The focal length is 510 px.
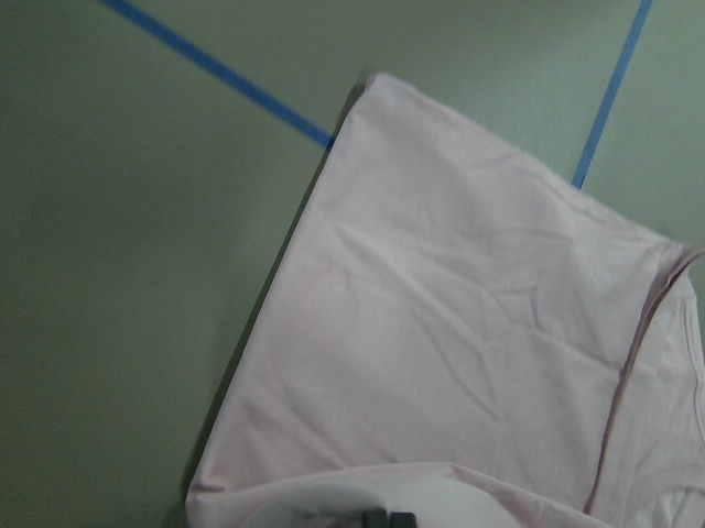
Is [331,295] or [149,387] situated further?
[331,295]

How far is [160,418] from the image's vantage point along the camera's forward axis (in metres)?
0.29

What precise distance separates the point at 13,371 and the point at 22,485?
60 millimetres

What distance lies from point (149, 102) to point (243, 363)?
0.16 metres

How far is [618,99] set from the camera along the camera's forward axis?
40.9 cm

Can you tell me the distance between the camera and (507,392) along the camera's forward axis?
35.7 centimetres

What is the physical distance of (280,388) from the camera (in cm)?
30.6

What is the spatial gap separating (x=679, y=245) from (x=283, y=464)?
35.2 centimetres

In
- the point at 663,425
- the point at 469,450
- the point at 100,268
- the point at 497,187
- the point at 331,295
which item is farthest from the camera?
the point at 663,425

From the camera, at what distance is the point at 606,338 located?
0.38m

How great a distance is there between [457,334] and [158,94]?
0.794 ft

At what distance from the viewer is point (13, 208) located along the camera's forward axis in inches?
10.87

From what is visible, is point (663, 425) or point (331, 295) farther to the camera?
point (663, 425)

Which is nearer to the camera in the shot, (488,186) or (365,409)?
(365,409)

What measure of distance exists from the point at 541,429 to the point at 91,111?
1.164 feet

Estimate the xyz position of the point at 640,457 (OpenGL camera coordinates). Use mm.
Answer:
(217, -144, -385)

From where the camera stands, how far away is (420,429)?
0.34 metres

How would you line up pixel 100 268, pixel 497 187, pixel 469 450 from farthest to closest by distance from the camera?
pixel 497 187 → pixel 469 450 → pixel 100 268

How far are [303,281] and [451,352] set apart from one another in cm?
11.2

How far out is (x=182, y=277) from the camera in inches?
11.75

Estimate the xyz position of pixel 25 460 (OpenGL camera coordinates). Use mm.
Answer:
(-173, -102, -269)

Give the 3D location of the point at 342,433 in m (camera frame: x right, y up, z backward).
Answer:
(-0.007, -0.103, -0.315)

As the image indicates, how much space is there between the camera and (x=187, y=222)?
0.30 m
